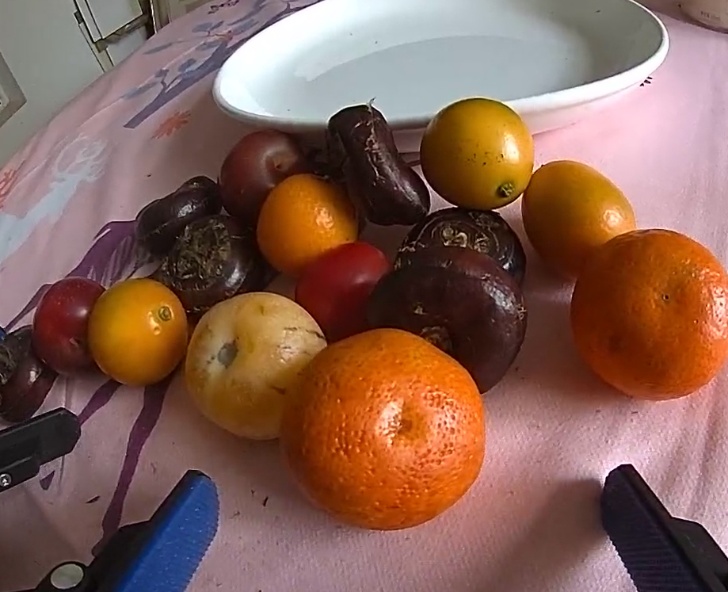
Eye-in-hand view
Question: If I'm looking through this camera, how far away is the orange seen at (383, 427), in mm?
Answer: Depth: 94 mm.

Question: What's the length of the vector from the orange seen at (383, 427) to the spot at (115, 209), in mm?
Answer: Around 244 mm.

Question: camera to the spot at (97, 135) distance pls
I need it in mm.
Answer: Around 366 mm.

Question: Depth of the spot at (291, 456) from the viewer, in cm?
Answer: 10.1 cm, roughly.

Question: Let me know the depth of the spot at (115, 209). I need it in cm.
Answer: The depth is 26.5 cm.

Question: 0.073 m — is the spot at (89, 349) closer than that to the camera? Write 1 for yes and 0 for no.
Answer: 0

